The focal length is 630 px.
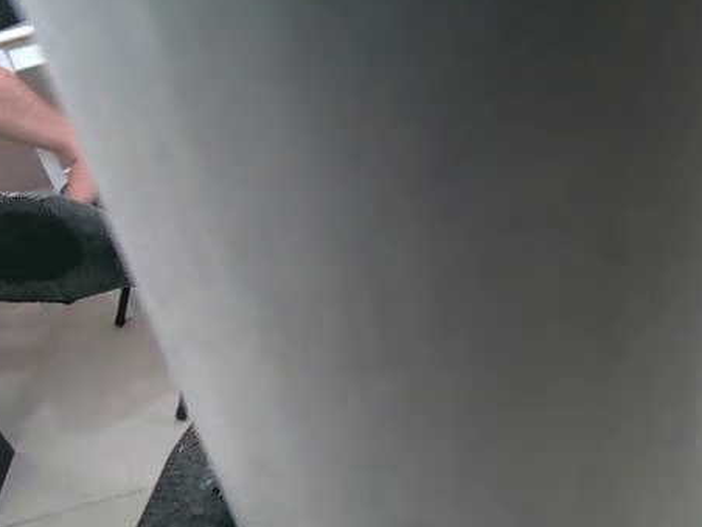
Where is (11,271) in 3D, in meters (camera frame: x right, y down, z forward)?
(-0.078, 0.002, 0.152)

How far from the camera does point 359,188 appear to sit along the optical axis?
0.044 meters

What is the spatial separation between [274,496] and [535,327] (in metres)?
0.032

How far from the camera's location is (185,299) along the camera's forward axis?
0.057 meters

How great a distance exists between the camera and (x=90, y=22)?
46 mm

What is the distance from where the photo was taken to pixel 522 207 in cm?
4.3

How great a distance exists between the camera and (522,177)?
42 mm

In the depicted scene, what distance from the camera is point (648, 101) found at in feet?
0.132

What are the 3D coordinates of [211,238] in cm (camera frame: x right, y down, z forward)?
(-1.1, -0.2, 5.1)

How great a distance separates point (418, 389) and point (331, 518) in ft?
0.061

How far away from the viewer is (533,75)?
0.040 metres

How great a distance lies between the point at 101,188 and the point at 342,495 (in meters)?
0.035

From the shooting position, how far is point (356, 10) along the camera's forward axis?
4.0 centimetres

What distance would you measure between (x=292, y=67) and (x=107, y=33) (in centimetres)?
1.4

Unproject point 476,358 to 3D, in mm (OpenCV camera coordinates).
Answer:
(10, 7, 49)

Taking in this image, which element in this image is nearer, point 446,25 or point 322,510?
point 446,25

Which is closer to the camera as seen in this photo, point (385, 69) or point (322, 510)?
point (385, 69)

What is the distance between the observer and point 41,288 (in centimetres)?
15.2
